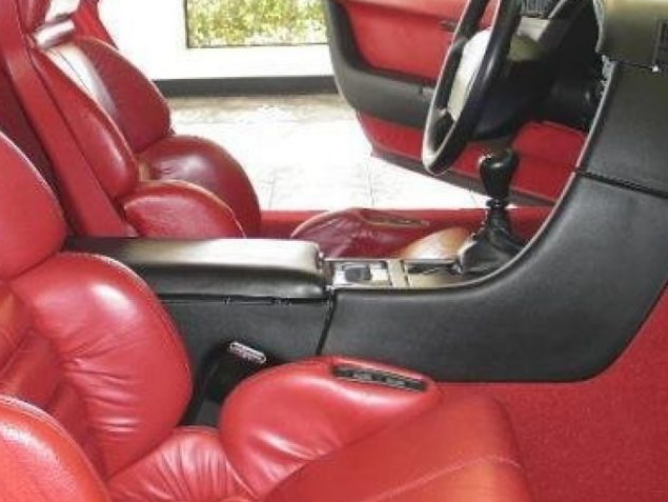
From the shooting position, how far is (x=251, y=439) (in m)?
1.73

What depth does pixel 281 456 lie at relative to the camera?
5.64ft

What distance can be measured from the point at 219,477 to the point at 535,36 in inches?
40.8

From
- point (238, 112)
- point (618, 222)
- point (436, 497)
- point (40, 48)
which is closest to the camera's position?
point (436, 497)

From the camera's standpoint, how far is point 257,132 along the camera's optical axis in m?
6.35

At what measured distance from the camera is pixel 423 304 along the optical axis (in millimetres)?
1848

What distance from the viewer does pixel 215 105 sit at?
7246mm

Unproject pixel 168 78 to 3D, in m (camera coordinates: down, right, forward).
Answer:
(-1.20, -1.15, 7.63)

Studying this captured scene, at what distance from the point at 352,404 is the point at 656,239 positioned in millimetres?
532

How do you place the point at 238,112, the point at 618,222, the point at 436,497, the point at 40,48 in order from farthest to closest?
the point at 238,112 → the point at 40,48 → the point at 618,222 → the point at 436,497

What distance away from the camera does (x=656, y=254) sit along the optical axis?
173cm

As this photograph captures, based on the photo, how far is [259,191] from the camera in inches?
198

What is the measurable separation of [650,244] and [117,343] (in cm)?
83

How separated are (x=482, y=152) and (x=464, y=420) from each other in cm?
143

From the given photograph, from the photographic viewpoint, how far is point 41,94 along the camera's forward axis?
2494mm

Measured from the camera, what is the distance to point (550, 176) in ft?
9.21

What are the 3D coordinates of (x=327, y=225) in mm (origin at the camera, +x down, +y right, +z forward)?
(-64, -16, 2806)

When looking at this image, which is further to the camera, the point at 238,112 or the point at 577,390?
the point at 238,112

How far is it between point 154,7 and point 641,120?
20.3ft

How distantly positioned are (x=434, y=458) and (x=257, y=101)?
19.7 feet

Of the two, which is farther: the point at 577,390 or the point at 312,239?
the point at 312,239

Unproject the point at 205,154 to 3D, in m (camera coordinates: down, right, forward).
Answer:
(-0.26, -0.35, 2.97)

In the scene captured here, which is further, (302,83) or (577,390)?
(302,83)
